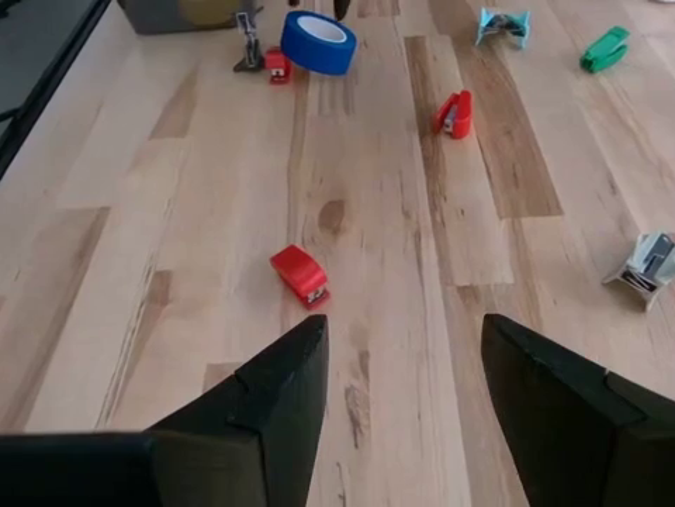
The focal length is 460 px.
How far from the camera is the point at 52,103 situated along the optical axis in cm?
41.0

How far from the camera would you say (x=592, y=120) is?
34.0 centimetres

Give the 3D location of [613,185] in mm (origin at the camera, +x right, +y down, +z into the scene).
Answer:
(191, -47, 300)

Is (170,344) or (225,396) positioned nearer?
(225,396)

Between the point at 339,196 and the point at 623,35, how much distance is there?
28.1 centimetres

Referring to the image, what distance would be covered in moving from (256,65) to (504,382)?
1.291 feet

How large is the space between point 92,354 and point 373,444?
0.539ft

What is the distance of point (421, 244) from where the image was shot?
0.286 m

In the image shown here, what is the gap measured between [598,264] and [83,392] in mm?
301

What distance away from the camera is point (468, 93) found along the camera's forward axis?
0.343m

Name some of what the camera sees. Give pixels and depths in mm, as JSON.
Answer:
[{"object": "silver remover", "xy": [651, 268], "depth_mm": 235}, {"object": "teal remover", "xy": [501, 27], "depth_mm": 404}, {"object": "green stapler", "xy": [602, 49], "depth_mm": 365}]

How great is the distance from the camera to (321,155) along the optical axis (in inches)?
13.48

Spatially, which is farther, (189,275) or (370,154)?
(370,154)

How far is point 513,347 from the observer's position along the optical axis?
85 mm

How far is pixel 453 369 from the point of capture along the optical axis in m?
0.237

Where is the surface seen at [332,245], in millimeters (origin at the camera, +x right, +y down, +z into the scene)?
(-2, -5, 292)

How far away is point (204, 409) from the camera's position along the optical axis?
0.065m

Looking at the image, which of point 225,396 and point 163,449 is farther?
point 225,396
